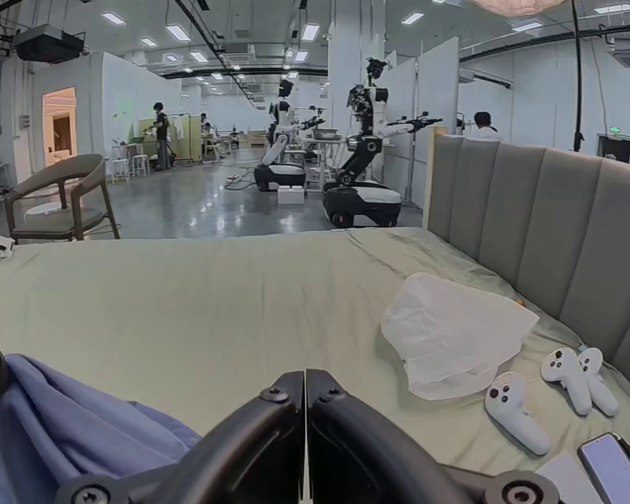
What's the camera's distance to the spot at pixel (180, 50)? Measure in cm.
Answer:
roughly 609.6 centimeters
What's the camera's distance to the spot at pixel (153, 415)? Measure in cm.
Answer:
roughly 33.1 centimeters
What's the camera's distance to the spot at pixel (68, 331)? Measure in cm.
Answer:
roughly 45.8 centimeters
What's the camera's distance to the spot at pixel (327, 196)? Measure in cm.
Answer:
roughly 267.3 centimeters
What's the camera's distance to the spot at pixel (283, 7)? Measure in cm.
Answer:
roughly 591.3 centimeters
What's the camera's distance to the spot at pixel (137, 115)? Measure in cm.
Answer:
roughly 593.6 centimeters
